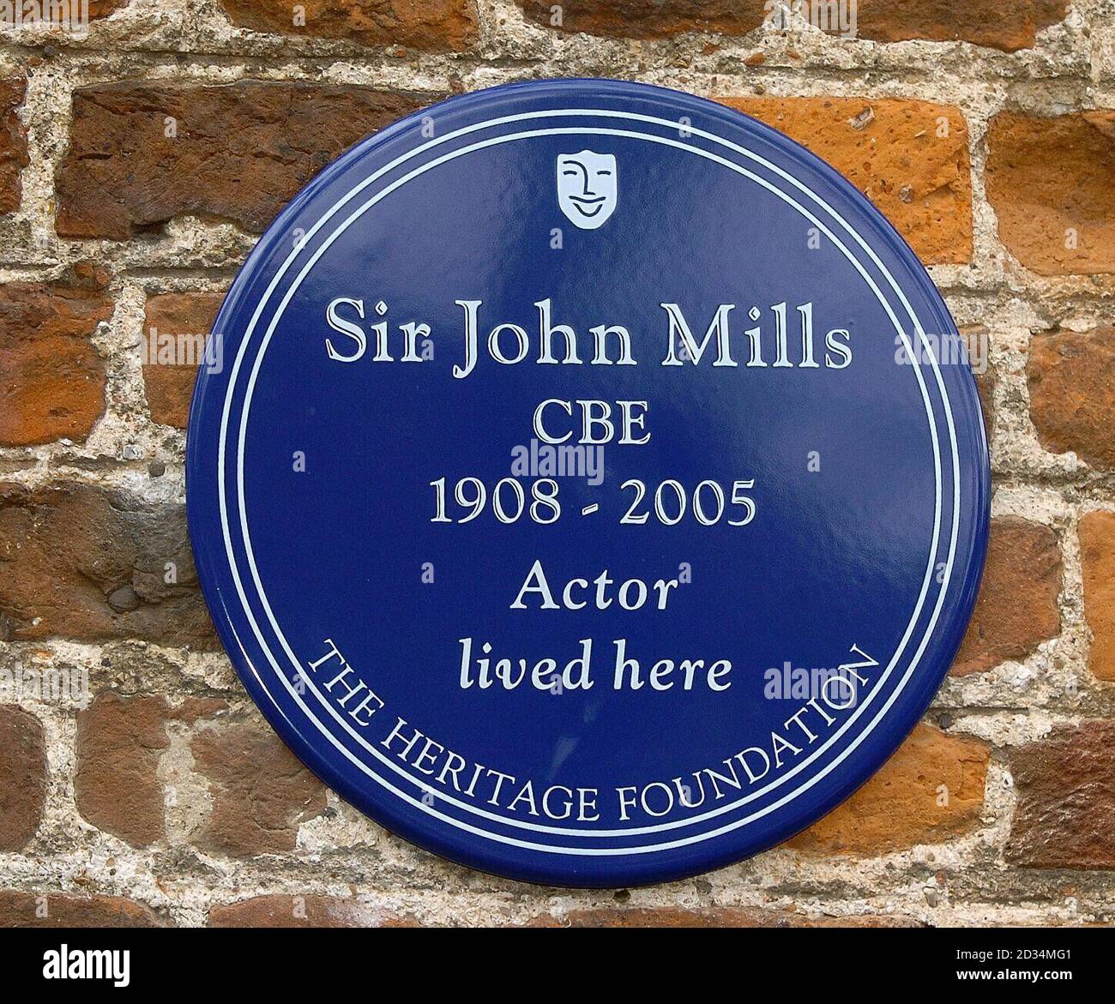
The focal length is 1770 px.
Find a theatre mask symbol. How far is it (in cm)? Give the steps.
Pixel: (587, 187)
Endpoints: (583, 151), (590, 229)
Apparent size = sqrt((590 - 583)^2 + (229 - 151)^2) = 78 px
Real size: about 3.7 cm
Depth = focal length * real size / apparent size = 1770 * 3.7 / 78 = 84.0 cm
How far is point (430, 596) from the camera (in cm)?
82.0
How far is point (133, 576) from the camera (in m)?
0.838
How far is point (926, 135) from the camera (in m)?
0.858
